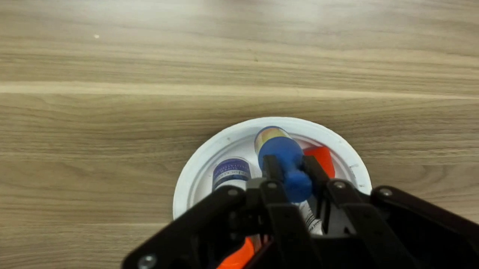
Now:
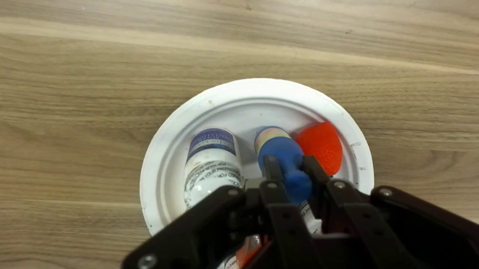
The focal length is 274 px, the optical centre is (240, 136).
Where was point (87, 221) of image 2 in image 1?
[130, 240]
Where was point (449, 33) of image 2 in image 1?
[429, 67]
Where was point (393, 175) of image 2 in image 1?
hidden
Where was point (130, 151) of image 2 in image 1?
[163, 180]
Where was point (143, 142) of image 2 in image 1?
[174, 172]
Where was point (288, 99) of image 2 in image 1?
[293, 132]
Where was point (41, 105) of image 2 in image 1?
[91, 148]
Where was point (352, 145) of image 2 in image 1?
[351, 167]
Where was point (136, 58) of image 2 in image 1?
[165, 106]
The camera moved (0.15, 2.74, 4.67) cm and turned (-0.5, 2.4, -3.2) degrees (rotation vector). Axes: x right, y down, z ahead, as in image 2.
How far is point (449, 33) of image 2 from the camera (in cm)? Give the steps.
Match in image 1: (429, 67)
Lens distortion: small
Corrected for the turn = (429, 67) rotated by (0.5, -2.4, 3.2) degrees = (416, 76)
Disparity in y = 76 - 33 = 43 px
Pixels from centre = 76 - 136 = -60 px
Depth = (focal length · move down - pixels from centre · move ahead) / disparity = (274 · 2.74 - (-60) · 4.67) / 43 = (750.76 - (-280.2)) / 43 = 1030.96 / 43 = 24.0 cm
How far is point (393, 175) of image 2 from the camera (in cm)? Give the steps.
Match in image 1: hidden, so can't triangulate
Estimated depth ≈ 28.1 cm
